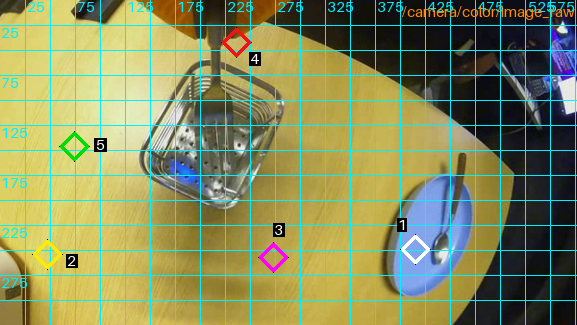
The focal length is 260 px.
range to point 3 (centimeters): 28.8
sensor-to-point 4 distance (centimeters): 28.6
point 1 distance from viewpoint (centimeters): 36.5
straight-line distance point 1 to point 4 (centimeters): 42.5
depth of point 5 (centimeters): 20.9
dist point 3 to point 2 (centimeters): 26.0
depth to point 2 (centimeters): 18.4
